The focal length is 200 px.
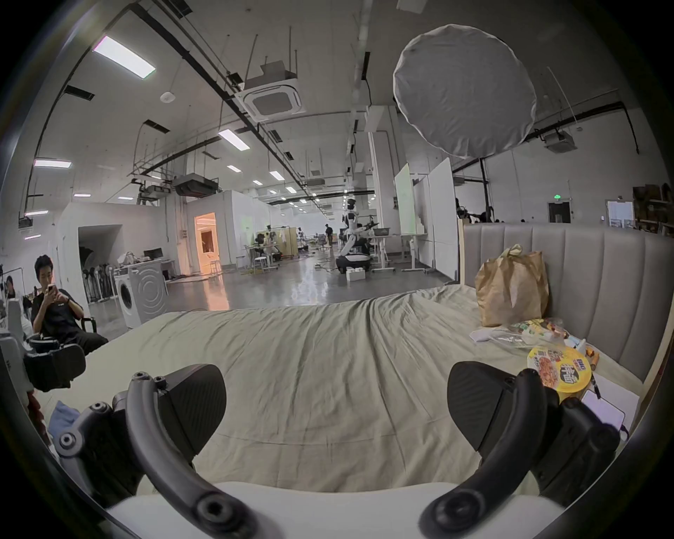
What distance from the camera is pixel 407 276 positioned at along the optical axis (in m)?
3.44

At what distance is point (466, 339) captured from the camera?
0.52 m

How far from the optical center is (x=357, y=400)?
371 millimetres

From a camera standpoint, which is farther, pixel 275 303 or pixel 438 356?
pixel 275 303

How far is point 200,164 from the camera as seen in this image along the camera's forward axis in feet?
17.52

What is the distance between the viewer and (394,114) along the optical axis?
512.0 centimetres

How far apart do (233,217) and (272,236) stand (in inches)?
61.57

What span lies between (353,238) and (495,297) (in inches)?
141.65

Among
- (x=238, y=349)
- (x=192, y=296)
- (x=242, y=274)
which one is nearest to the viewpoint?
(x=238, y=349)

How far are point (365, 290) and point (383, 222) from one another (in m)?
3.37

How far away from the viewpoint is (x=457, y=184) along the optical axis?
7.30 m

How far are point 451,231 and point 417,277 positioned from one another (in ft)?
3.43

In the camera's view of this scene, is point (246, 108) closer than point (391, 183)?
Yes

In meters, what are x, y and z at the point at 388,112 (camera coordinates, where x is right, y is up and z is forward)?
(1.690, 5.164, 5.101)

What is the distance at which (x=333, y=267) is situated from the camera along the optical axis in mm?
4959

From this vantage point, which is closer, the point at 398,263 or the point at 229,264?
the point at 398,263

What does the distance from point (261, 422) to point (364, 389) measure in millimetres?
240

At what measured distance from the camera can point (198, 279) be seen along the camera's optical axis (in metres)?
5.22

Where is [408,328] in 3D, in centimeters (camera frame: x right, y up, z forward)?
(25.1, -20.7, 65.7)

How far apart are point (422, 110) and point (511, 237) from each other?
82.3cm

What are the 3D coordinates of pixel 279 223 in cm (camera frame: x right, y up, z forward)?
(-217.9, 177.9, 724.9)

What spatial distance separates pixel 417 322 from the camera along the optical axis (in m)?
0.69

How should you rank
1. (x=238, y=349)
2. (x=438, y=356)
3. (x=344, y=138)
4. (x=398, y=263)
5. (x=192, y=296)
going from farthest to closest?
(x=344, y=138), (x=398, y=263), (x=192, y=296), (x=238, y=349), (x=438, y=356)
